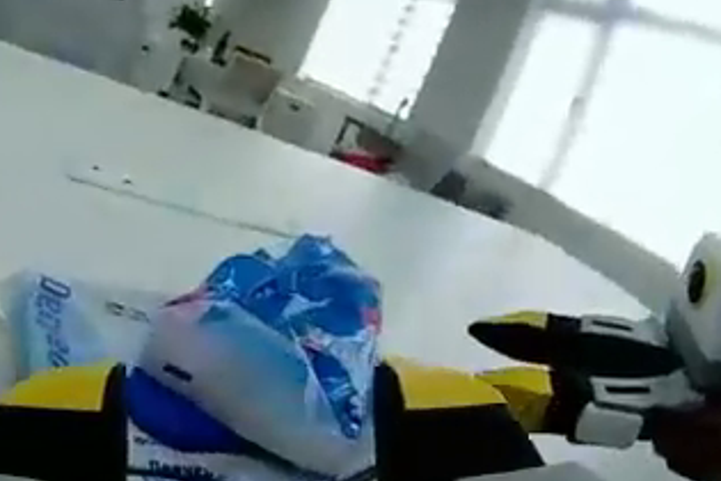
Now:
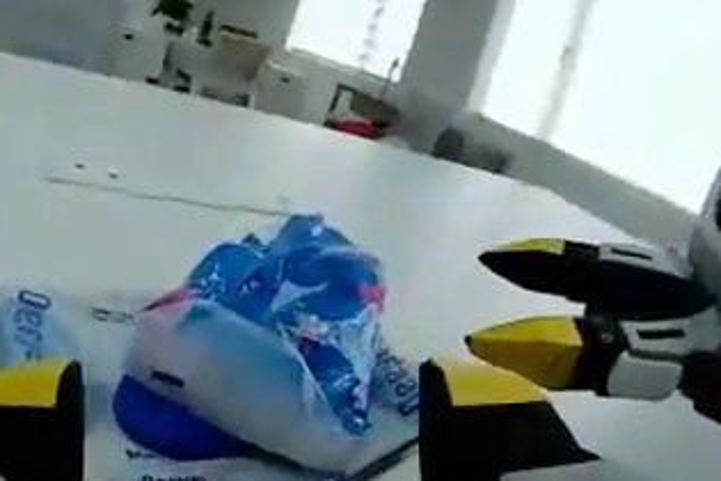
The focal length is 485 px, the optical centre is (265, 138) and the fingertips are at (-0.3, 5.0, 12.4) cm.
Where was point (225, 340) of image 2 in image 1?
[239, 340]
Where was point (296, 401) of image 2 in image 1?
[298, 405]
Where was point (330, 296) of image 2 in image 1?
[333, 313]
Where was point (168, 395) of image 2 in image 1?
[177, 388]
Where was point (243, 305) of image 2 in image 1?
[260, 308]
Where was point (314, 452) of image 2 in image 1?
[309, 454]
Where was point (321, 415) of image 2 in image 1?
[321, 419]
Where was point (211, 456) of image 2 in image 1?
[214, 450]
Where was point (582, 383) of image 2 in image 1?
[552, 428]
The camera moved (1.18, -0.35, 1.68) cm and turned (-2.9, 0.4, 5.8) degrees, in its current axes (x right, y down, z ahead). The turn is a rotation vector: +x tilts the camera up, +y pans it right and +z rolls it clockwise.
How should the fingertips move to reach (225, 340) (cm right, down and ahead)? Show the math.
Match in image 1: (239, 340)
Lens distortion: too large to triangulate
Estimated depth ≈ 17.4 cm
Right of the camera ≈ -1.5 cm
Down from the camera ≈ 7.7 cm
Offset = (right, down, depth) - fingertips = (-1.5, 7.7, 17.4) - (-0.3, 5.0, 12.4) = (-1.2, 2.7, 5.0) cm
Would the fingertips close on that exact spot? no
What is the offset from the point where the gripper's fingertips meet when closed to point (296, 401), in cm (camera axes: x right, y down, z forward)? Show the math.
Match in image 1: (298, 405)
Lens distortion: noticeable, but triangulation still works here
Corrected for the turn = (298, 405) rotated by (2.9, -0.4, -5.8) degrees = (319, 369)
Parallax in y = 369 - 401 = -32 px
Pixels from centre = 369 - 138 = 231 px
Depth = (focal length * move down - pixels from centre * move ahead) / parallax = (485 * (-0.35) - 231 * 1.68) / (-32) = (-169.75 - 388.08) / (-32) = -557.83 / (-32) = 17.4 cm
Right of the camera ≈ 1.2 cm
Down from the camera ≈ 10.6 cm
Offset = (right, down, depth) - fingertips = (1.2, 10.6, 17.4) - (-0.3, 5.0, 12.4) = (1.5, 5.6, 5.0) cm
Would the fingertips close on that exact spot? no
